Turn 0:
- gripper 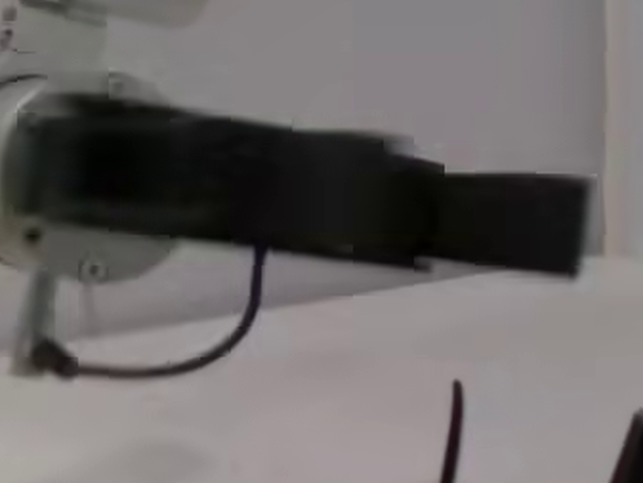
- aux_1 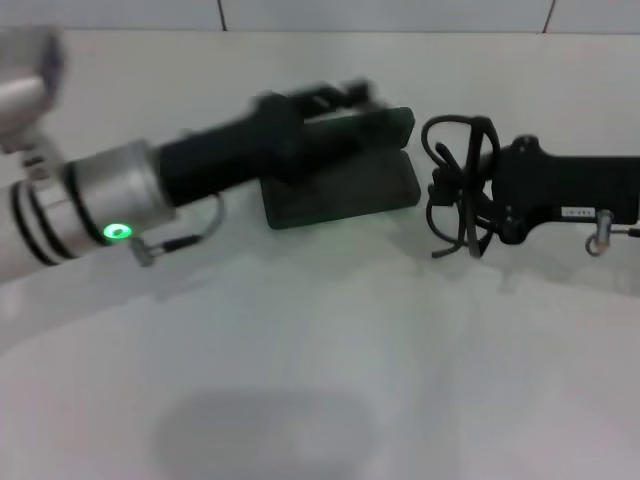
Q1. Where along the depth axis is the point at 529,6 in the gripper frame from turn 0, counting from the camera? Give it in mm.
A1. Approximately 774 mm.

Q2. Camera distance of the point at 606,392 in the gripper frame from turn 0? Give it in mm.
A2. 609 mm.

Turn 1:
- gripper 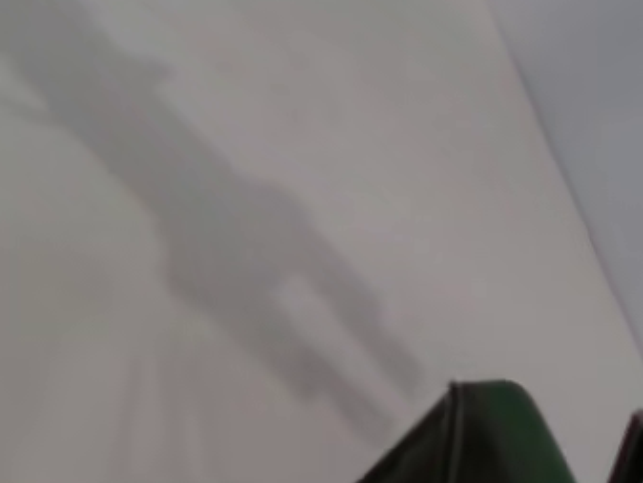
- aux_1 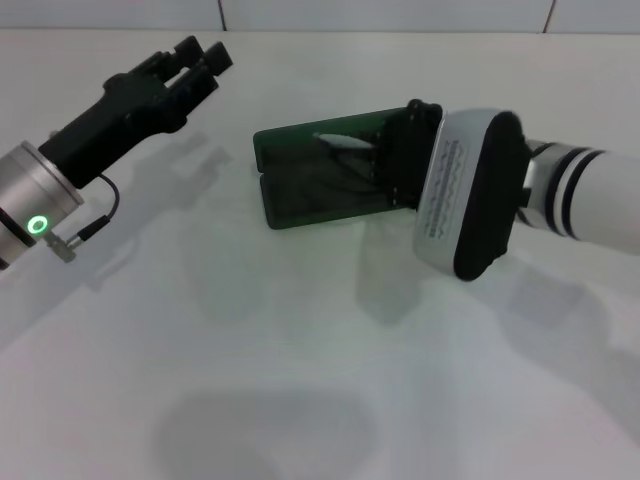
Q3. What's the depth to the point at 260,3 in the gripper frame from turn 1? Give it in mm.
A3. Estimated at 462 mm.

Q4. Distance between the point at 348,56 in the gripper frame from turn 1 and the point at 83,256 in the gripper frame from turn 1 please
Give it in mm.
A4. Roughly 219 mm.

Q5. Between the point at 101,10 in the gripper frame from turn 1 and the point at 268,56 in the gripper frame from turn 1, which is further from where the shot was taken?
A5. The point at 268,56 in the gripper frame from turn 1 is deeper.

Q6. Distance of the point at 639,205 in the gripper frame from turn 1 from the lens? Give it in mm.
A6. About 541 mm.

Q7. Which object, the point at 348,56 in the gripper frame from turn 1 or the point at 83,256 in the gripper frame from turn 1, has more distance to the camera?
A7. The point at 348,56 in the gripper frame from turn 1 sits farther back.

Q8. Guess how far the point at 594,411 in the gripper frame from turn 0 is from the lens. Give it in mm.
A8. I'd say 587 mm.

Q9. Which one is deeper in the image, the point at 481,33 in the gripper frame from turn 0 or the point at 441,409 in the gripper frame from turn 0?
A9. That's the point at 481,33 in the gripper frame from turn 0.

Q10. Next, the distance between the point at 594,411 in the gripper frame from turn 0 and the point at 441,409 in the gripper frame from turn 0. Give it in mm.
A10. About 78 mm, straight-line.

